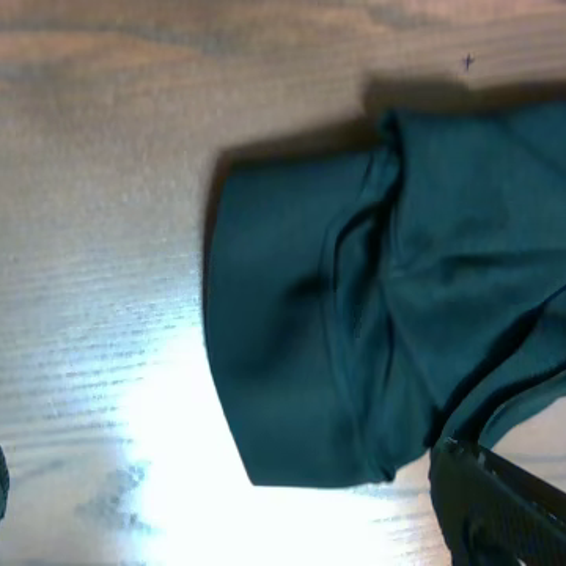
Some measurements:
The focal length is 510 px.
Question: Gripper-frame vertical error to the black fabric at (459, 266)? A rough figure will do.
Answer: Move 35 millimeters down.

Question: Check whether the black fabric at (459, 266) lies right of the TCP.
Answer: Yes

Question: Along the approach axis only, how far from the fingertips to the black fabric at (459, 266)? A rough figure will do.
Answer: Around 168 millimeters forward.

